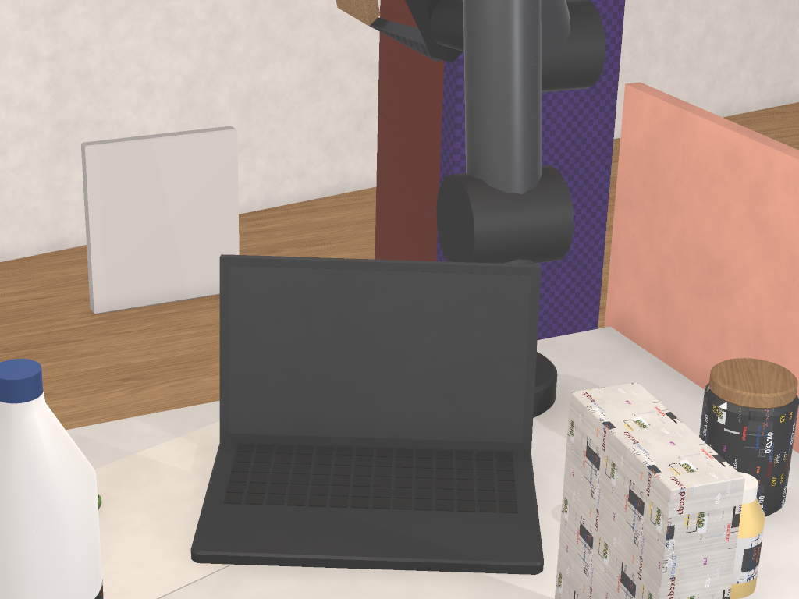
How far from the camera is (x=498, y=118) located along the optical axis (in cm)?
148.1

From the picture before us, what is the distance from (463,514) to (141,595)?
29.4 centimetres

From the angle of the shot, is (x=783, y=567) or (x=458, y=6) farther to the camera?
(x=458, y=6)

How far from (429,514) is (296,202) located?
346.9cm

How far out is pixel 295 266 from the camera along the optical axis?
144.5 centimetres

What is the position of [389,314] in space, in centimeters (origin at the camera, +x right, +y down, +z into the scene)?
(-0.9, 1.4, 145.4)

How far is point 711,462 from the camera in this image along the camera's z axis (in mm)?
1056

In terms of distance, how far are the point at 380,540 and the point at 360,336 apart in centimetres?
21.6

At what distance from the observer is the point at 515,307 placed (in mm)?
1450

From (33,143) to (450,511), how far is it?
308.1cm

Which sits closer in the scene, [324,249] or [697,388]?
[697,388]

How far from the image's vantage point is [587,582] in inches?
45.76

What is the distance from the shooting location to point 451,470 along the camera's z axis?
1445mm

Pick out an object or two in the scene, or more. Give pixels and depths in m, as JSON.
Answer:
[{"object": "laptop", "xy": [374, 416], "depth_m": 1.479}]

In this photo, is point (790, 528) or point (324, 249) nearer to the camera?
point (790, 528)

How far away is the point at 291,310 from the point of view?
1.455 metres

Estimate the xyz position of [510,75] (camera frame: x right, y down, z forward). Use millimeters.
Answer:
(106, -213, 1470)

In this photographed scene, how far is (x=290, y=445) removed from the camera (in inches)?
58.32
